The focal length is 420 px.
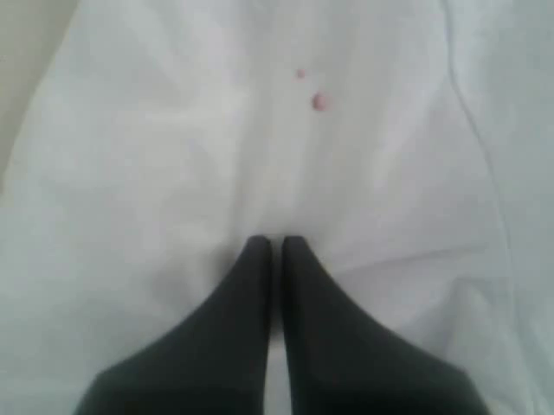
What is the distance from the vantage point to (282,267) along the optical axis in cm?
10.2

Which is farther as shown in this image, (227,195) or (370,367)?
(227,195)

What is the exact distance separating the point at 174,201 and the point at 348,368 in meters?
0.083

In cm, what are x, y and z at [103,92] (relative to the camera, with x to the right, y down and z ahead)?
(-5.1, -2.8, 12.7)

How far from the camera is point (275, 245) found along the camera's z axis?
132 millimetres

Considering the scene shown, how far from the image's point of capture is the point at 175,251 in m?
0.128

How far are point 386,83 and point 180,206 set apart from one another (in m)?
0.074

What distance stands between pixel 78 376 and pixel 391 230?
0.339 feet

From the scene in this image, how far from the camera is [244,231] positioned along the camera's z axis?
0.433 ft

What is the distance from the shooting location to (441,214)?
0.137 meters

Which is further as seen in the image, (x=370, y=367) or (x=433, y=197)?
(x=433, y=197)

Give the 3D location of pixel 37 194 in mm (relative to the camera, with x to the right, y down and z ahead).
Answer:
(-69, 2, 124)

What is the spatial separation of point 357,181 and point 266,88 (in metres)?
0.040

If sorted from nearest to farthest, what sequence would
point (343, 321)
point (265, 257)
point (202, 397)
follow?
point (202, 397)
point (343, 321)
point (265, 257)

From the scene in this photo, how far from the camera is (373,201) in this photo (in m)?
0.133

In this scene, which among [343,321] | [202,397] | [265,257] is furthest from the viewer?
[265,257]

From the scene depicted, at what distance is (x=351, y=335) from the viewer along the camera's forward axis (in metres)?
0.074

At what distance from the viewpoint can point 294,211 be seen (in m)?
0.132

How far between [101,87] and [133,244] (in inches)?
1.86

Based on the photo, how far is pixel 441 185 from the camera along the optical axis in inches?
5.40

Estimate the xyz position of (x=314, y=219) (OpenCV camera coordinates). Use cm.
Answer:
(1.2, 1.0, 13.2)

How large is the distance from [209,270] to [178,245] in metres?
0.012
